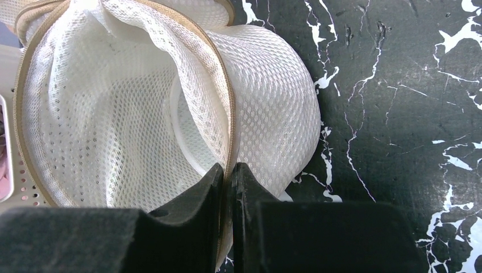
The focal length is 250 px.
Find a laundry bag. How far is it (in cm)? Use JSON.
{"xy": [161, 93], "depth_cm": 20.1}
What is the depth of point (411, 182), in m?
0.166
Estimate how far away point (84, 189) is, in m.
0.169
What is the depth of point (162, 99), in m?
0.202
